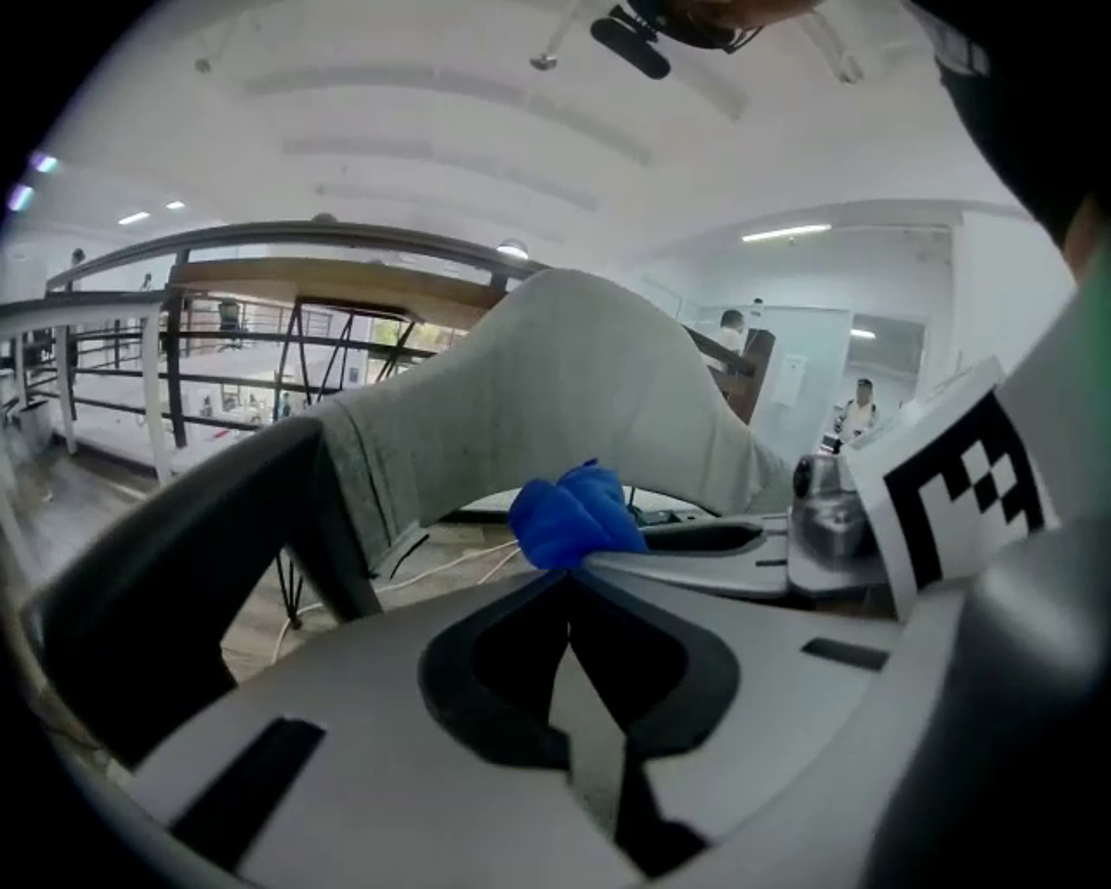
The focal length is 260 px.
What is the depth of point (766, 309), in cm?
287.3
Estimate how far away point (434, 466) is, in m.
0.180
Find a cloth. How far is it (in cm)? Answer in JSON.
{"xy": [575, 518], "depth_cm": 14.5}
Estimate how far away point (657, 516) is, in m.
1.113
